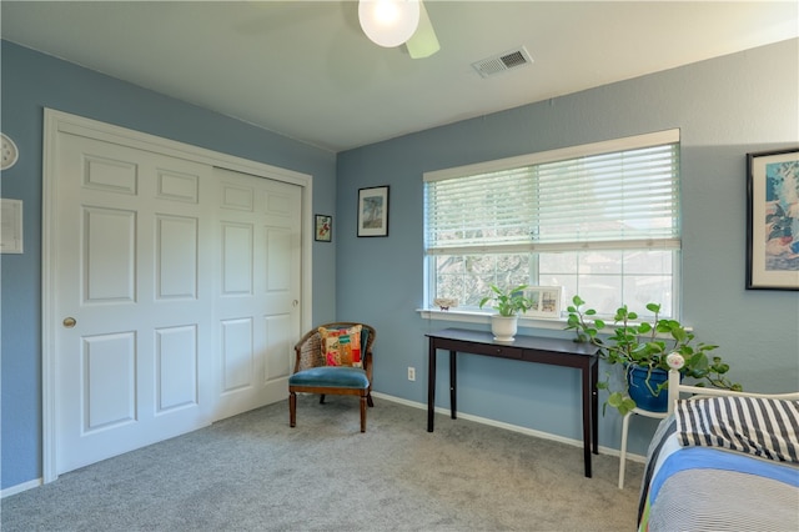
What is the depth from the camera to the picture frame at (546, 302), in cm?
260.4
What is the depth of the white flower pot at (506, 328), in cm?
254.9
